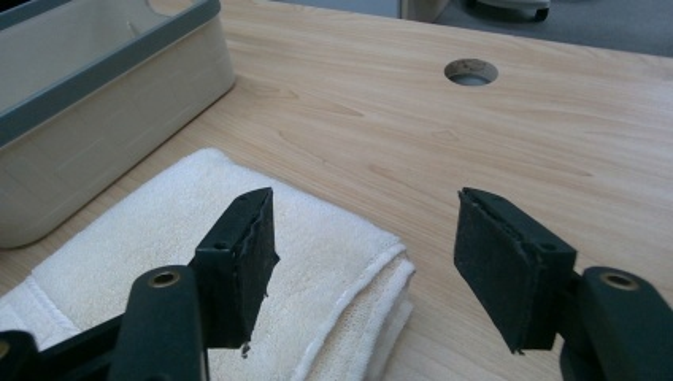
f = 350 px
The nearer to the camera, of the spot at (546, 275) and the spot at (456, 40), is the spot at (546, 275).
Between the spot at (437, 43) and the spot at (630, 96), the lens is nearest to the spot at (630, 96).
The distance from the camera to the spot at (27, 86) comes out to 13.8 inches.
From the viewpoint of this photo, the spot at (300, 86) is 13.6 inches away.
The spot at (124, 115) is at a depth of 10.3 inches.
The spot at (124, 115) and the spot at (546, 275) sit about 11.5 inches from each other.
